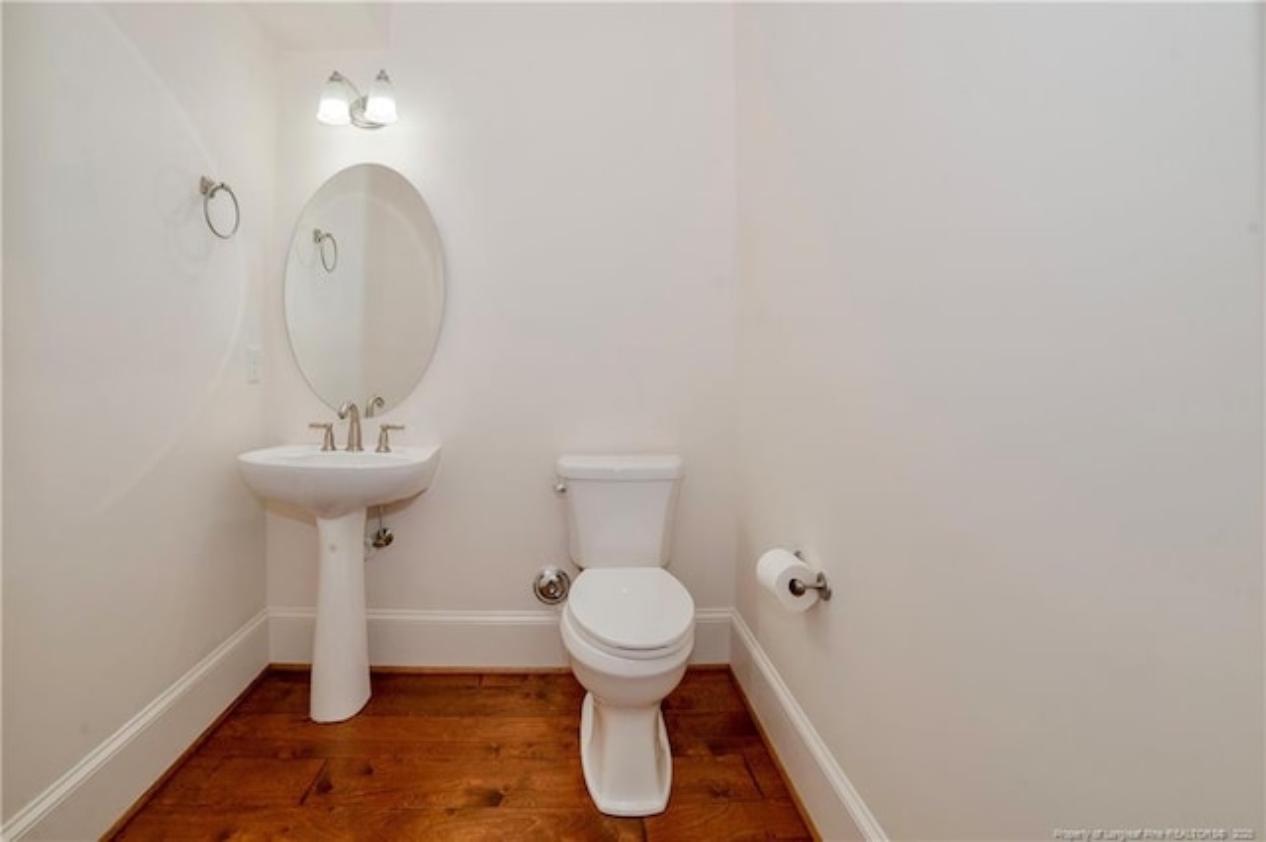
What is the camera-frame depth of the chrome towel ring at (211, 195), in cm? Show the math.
Edge pixels: (214, 179), (223, 240)
Physical size across the view ~ 17.2 cm
Apparent size = sqrt((223 - 214)**2 + (240 - 179)**2) = 62 px
Focal length ~ 500 px
Distance from the camera = focal length * physical size / apparent size = 500 * 17.2 / 62 = 138.7 cm
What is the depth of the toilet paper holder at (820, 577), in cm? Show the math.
Edge pixels: (799, 550), (799, 597)
Physical size across the view ~ 10.4 cm
Apparent size = 597 - 550 = 47 px
Distance from the camera = focal length * physical size / apparent size = 500 * 10.4 / 47 = 110.6 cm
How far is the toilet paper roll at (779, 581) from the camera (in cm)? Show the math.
Edge pixels: (762, 553), (815, 604)
Physical size across the view ~ 16.2 cm
Apparent size = sqrt((815 - 762)**2 + (604 - 553)**2) = 74 px
Distance from the camera = focal length * physical size / apparent size = 500 * 16.2 / 74 = 109.5 cm
